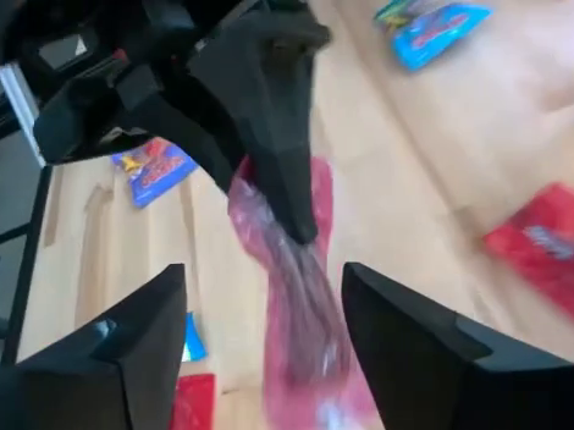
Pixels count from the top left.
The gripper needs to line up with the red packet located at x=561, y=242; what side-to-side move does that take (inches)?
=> Right by 6.5in.
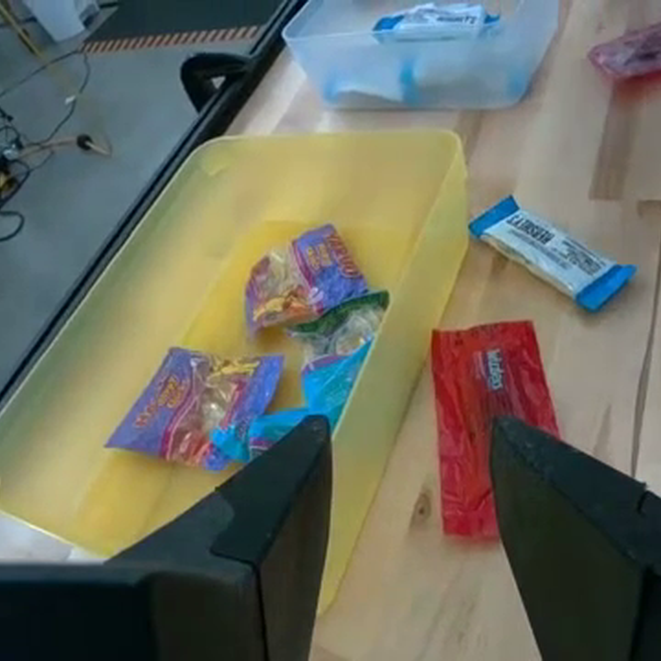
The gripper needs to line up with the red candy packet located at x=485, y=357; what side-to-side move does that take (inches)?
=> Right by 2.1in.
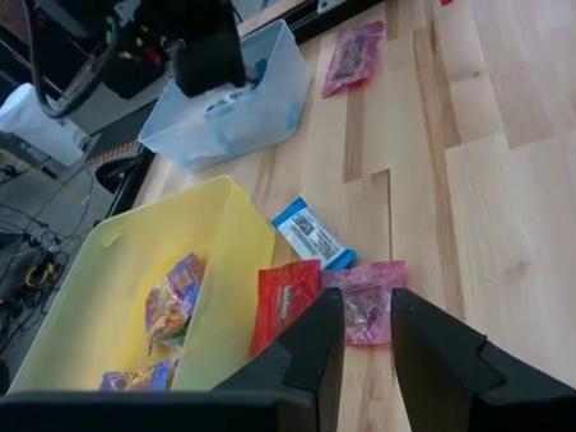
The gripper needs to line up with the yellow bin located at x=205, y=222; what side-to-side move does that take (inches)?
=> Left by 4.8in.
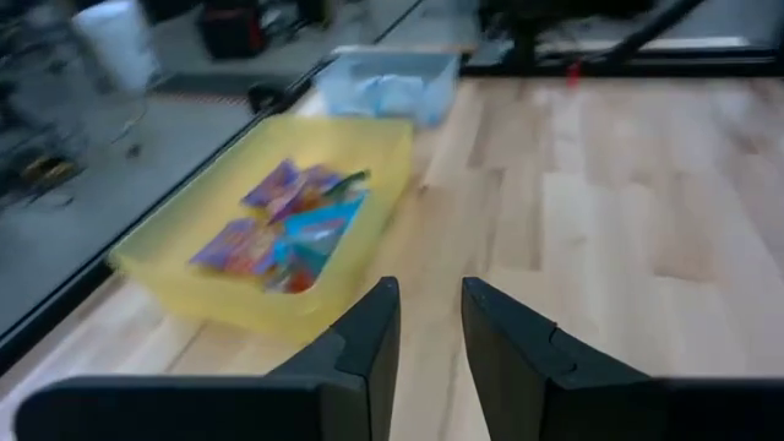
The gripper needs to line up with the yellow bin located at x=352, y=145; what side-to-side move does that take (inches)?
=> Left by 2.5in.
